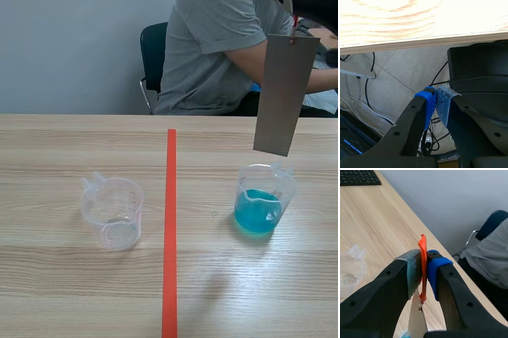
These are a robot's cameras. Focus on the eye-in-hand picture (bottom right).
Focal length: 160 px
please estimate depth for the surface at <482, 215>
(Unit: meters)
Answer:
0.959 meters, roughly.
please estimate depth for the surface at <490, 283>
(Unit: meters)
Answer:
0.790 meters, roughly.
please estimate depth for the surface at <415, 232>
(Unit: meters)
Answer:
0.630 meters, roughly.
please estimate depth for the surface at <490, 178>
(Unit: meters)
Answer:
0.780 meters, roughly.
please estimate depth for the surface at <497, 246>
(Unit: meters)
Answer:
0.715 meters, roughly.
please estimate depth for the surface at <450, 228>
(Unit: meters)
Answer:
1.065 meters, roughly.
